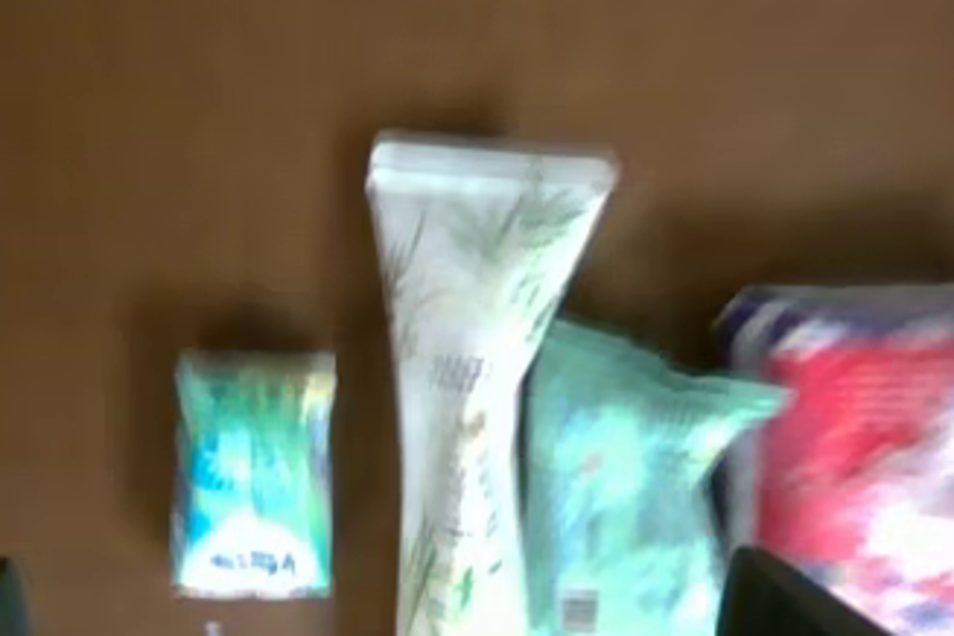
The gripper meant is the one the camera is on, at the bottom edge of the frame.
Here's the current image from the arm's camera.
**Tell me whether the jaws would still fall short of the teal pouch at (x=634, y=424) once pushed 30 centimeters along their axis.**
no

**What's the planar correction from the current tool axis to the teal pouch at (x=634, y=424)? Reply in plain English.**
To center the teal pouch at (x=634, y=424) on the tool axis, the gripper moves 8.2 centimeters to the right and 10.9 centimeters down.

